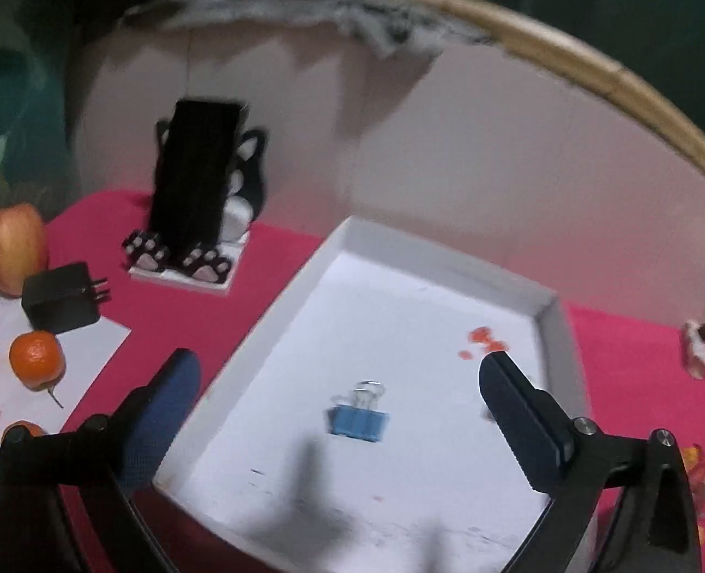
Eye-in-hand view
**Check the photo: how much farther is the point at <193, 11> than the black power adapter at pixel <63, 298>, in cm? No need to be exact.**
approx. 4 centimetres

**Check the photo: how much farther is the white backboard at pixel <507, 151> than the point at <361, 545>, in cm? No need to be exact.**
approx. 14 centimetres

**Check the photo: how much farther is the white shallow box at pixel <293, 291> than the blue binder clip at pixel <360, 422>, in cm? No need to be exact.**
approx. 5 centimetres

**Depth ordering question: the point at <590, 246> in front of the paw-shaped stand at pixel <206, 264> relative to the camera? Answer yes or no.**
no

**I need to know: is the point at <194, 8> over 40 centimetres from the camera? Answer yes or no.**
no

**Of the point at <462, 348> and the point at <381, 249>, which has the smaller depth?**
the point at <462, 348>

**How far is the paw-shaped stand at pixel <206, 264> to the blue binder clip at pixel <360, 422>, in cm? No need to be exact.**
approx. 17 centimetres

